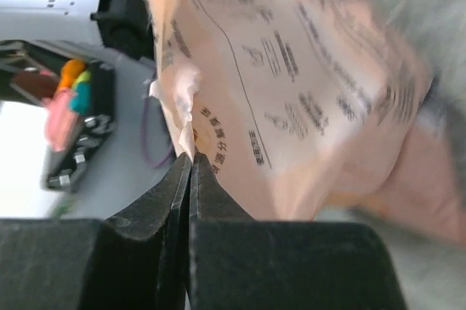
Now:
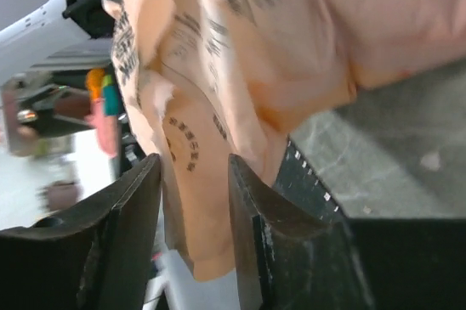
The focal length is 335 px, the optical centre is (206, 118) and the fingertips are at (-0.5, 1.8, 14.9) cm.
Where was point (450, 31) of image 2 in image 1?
[437, 214]
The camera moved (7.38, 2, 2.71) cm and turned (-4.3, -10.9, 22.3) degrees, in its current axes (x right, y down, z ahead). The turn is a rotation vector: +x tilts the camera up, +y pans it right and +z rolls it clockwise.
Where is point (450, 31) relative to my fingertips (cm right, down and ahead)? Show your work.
Match in image 1: (437, 214)
Lens distortion: small
Without the rotation = (437, 214) rotated by (4.3, 10.9, -22.3) degrees = (562, 79)
Parallax in x = 562 − 450 = 112 px
Pixels from centre = 562 − 206 = 356 px
Depth = (focal length × move right − pixels from centre × move ahead) ÷ parallax = (335 × 7.38 − 356 × 2.71) ÷ 112 = (2472.3 − 964.76) ÷ 112 = 1507.54 ÷ 112 = 13.5 cm
Right of the camera = (x − centre x) × depth ÷ focal length = (450 − 206) × 13.5 ÷ 335 = 9.8 cm
Down from the camera = (y − centre y) × depth ÷ focal length = (31 − 118) × 13.5 ÷ 335 = -3.5 cm
Offset = (right, down, depth) − fingertips = (9.8, -3.5, 13.5) − (-0.5, 1.8, 14.9) = (10.3, -5.3, -1.4) cm
Would the fingertips close on that exact spot? no
